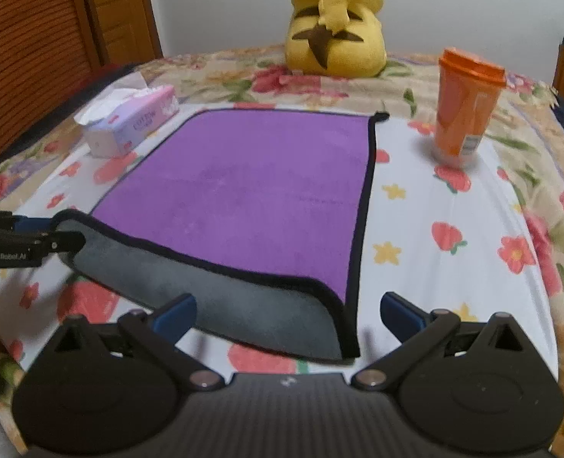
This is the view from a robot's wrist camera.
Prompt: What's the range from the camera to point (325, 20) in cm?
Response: 45.1

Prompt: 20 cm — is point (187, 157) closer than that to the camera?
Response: Nope

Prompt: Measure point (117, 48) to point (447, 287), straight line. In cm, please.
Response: 189.6

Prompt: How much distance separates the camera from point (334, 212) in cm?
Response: 24.9

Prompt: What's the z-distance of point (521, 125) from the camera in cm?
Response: 40.5

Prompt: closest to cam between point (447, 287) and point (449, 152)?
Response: point (447, 287)

